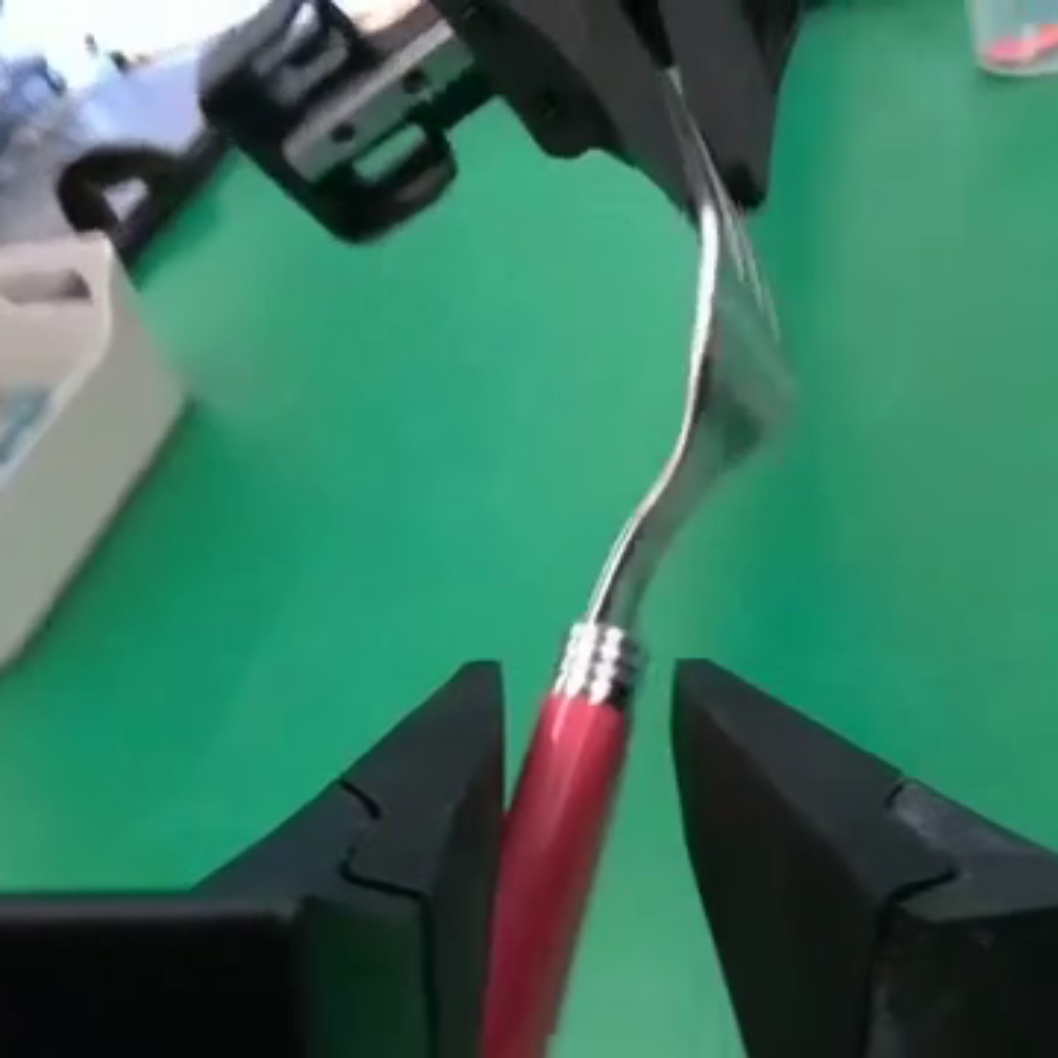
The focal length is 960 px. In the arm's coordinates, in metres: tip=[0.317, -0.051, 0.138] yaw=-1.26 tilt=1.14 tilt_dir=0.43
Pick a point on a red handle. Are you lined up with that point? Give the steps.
Red handle: pixel (553, 809)
Going straight down, the gripper lands at: (591, 704)
Error right in the picture ~ -0.004 m
Error up in the picture ~ -0.013 m
Picture right, in the arm's axes = (cos(yaw), sin(yaw)) = (cos(-1.26), sin(-1.26)) = (0.306, -0.952)
Picture up, in the arm's axes = (-sin(yaw), cos(yaw)) = (0.952, 0.306)
Move = error right * picture right + error up * picture up = -0.004 * (0.306, -0.952) + (-0.013) * (0.952, 0.306) = (-0.014, 0.000) m
Target = tip + move = (0.317, -0.051) + (-0.014, 0.000) = (0.303, -0.051) m
Distance to move = sqrt((-0.014)**2 + 0.000**2) = 0.014 m
Lined up (within 0.02 m)? 0.014 < 0.02, so yes
